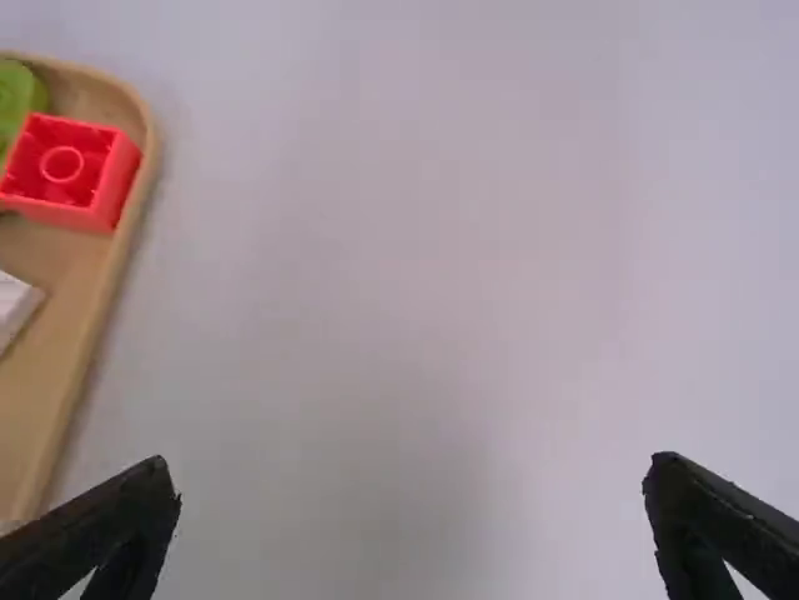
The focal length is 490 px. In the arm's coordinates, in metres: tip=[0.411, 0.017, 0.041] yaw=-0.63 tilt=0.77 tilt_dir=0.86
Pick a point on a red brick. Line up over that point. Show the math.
Red brick: pixel (64, 168)
Spot straight below the gripper: (396, 474)
Error right in the image ≈ -0.113 m
Error up in the image ≈ 0.097 m
Image right, in the arm's axes = (cos(yaw), sin(yaw)) = (cos(-0.63), sin(-0.63)) = (0.808, -0.589)
Image up, in the arm's axes = (-sin(yaw), cos(yaw)) = (0.589, 0.808)
Move = error right × image right + error up × image up = -0.113 × (0.808, -0.589) + 0.097 × (0.589, 0.808) = (-0.034, 0.145) m
New position = tip + move = (0.411, 0.017) + (-0.034, 0.145) = (0.377, 0.162) m
Length of the move = √((-0.034)² + 0.145²) = 0.149 m
Already lined up (within 0.02 m)? 0.149 ≥ 0.02, so no
